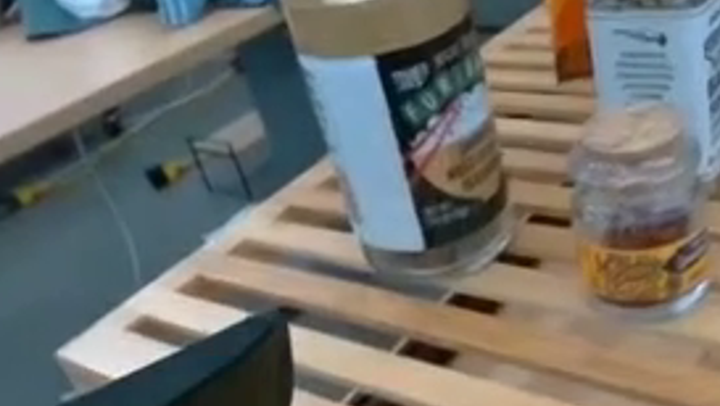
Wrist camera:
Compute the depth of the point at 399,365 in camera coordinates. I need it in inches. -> Roughly 10.7 in.
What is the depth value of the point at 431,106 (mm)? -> Roughly 272 mm.
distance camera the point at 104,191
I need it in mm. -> Roughly 2848 mm.
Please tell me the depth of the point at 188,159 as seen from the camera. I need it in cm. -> Roughly 289.9 cm.
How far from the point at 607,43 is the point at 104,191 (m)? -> Roughly 2.702 m.
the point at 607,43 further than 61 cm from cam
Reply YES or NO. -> NO.
